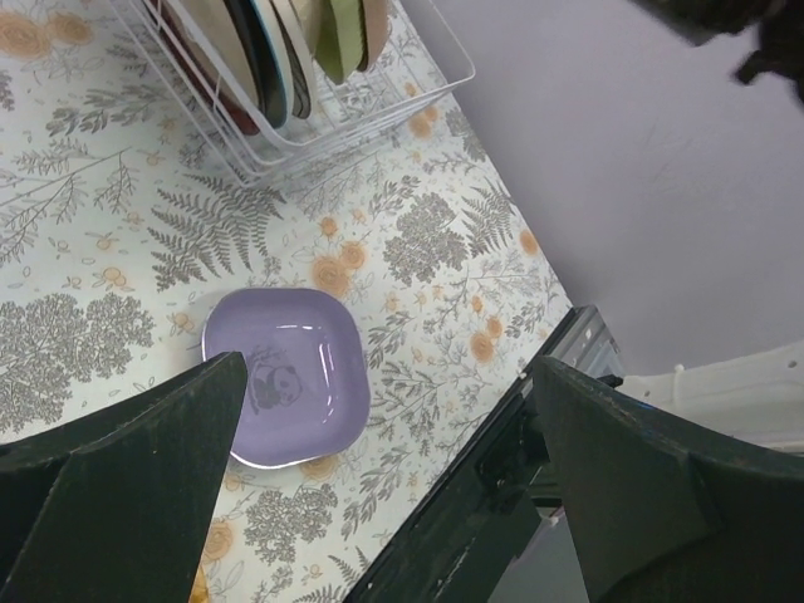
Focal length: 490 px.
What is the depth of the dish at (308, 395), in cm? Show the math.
Physical span ~ 14.6 cm
Opposite edges: (267, 289), (309, 459)
Apparent span = sqrt((309 - 267)**2 + (459 - 289)**2) = 175 px
Depth = focal length * physical span / apparent span = 490 * 14.6 / 175 = 40.9 cm
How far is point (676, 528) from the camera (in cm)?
7.5
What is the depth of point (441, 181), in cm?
65.1
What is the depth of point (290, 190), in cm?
49.6
